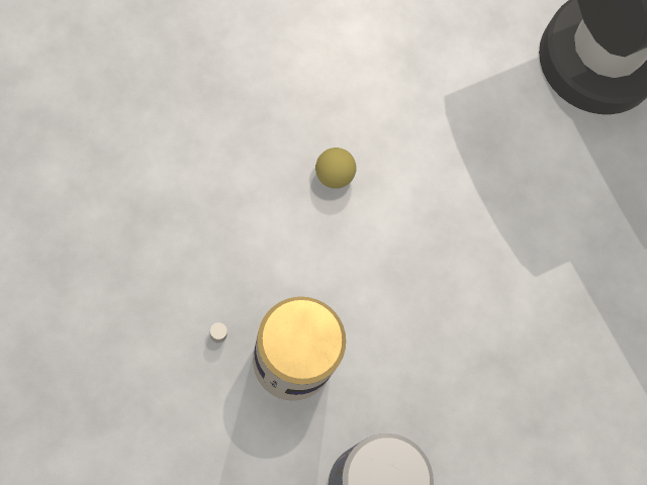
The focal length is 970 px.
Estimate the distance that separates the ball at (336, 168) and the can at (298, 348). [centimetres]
~20.5 cm
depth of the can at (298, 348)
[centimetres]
~80.2 cm
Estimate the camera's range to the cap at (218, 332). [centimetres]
~89.1 cm
